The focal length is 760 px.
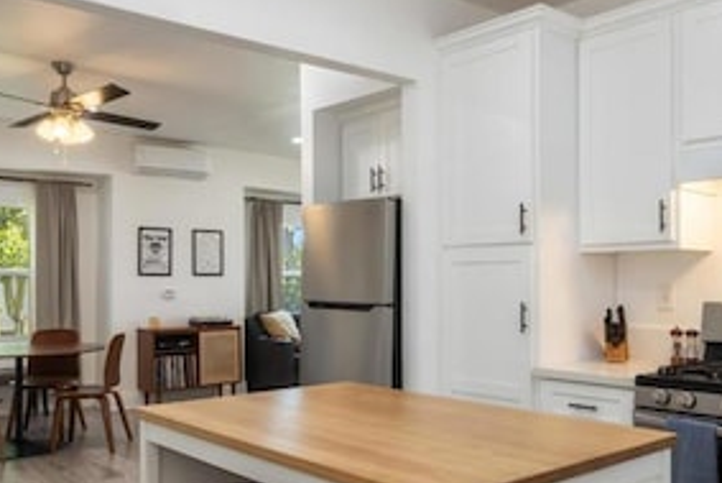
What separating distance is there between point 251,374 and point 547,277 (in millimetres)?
5128

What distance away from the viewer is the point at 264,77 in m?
5.20

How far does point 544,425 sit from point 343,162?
2847mm

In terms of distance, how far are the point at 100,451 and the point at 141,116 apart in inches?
108

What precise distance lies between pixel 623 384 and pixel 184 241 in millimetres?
5755

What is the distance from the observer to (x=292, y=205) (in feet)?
29.5

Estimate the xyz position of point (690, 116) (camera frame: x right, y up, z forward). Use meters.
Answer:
(1.30, 0.49, 2.89)

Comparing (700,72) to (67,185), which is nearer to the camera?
(700,72)

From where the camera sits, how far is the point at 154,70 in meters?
5.10

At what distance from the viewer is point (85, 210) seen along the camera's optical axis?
25.3 feet

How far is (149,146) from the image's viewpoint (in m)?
7.37

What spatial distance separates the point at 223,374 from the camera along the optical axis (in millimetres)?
7490

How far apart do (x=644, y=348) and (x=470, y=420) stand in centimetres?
181

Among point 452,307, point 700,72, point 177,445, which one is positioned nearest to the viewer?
point 177,445

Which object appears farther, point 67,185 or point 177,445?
point 67,185

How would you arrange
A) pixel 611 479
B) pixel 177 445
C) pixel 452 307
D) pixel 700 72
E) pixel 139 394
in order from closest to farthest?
1. pixel 611 479
2. pixel 177 445
3. pixel 700 72
4. pixel 452 307
5. pixel 139 394

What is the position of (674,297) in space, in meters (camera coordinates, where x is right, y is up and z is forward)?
(1.41, -0.25, 3.27)

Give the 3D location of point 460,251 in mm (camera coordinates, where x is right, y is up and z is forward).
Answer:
(469, -52, 3480)

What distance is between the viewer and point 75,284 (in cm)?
751

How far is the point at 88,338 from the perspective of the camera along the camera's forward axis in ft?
24.9

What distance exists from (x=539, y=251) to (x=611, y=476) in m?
1.73

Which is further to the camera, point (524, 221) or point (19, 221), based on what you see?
point (19, 221)

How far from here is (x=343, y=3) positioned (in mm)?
3302
